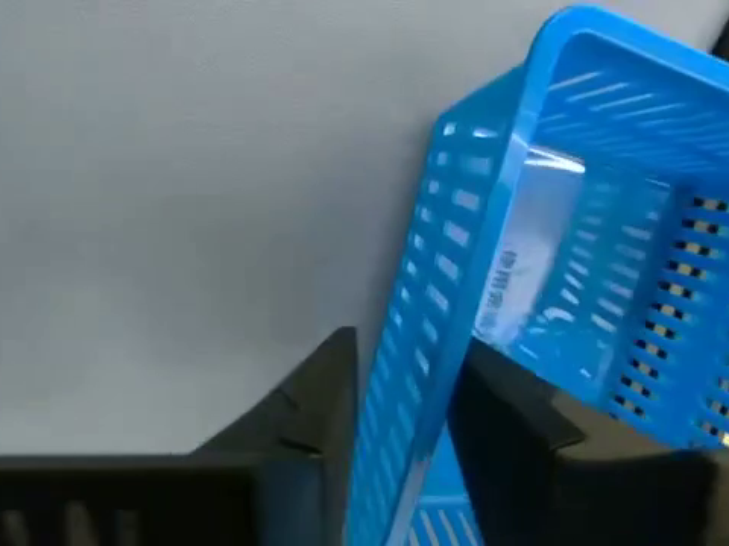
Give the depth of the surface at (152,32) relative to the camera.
11.3 centimetres
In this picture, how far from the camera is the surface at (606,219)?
16.5 centimetres
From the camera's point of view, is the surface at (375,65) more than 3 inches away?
yep
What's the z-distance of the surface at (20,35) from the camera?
10.5 centimetres
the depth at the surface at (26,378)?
12.4 centimetres
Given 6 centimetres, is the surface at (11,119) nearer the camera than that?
nope
